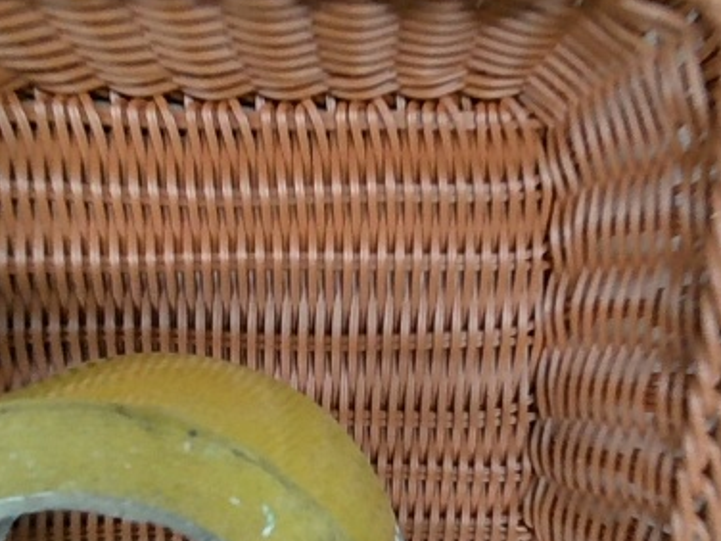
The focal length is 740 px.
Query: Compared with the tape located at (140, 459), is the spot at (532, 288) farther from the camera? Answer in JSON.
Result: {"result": true}
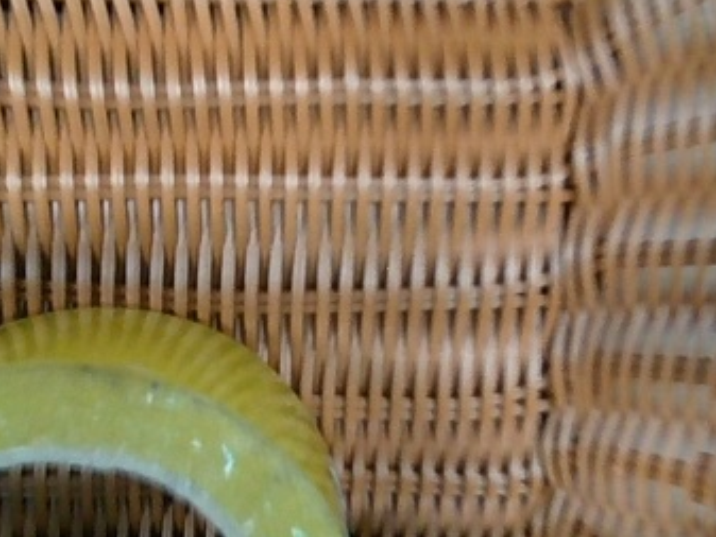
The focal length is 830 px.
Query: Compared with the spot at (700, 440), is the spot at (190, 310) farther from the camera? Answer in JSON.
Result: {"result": true}
